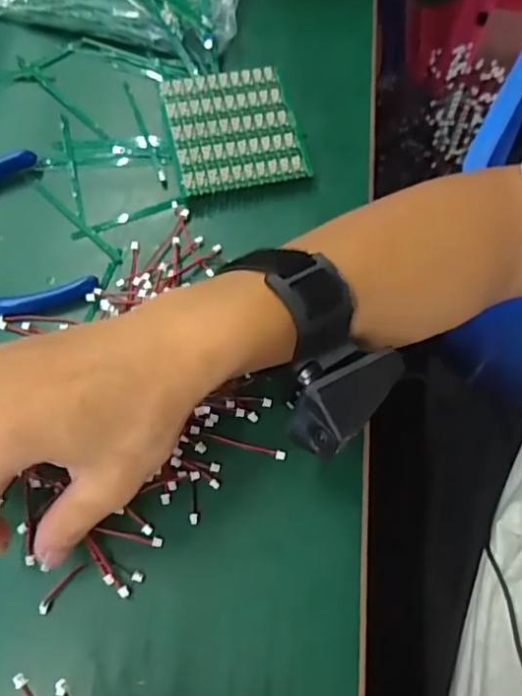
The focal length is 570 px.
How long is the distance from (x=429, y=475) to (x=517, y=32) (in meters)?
1.222

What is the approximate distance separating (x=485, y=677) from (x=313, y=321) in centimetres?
27.1

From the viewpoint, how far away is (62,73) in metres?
0.419

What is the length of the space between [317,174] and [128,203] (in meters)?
0.119

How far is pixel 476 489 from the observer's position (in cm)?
48.1

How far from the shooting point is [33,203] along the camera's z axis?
371mm

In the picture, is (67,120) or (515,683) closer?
(515,683)

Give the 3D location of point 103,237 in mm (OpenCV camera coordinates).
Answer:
(-93, -61, 358)

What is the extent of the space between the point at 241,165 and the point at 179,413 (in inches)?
7.61

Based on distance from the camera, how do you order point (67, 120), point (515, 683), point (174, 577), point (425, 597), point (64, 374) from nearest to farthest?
1. point (64, 374)
2. point (174, 577)
3. point (515, 683)
4. point (67, 120)
5. point (425, 597)

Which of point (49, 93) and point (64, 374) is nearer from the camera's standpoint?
point (64, 374)

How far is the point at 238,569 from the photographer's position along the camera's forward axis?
0.268 m

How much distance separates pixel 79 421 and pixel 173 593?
10.7 cm

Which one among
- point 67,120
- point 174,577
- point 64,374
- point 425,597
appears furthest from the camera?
point 425,597

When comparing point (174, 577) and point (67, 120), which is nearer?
point (174, 577)

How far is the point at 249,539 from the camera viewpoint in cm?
27.4

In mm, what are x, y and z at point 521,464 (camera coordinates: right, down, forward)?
(208, 97, 429)

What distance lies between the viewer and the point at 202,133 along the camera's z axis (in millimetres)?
377

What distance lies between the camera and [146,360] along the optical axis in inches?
8.99

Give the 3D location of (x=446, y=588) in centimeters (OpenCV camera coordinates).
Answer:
(16.0, 21.1, 45.5)

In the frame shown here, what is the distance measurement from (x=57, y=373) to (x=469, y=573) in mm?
395

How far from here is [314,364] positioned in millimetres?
259

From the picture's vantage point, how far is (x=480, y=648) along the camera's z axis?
1.143 ft
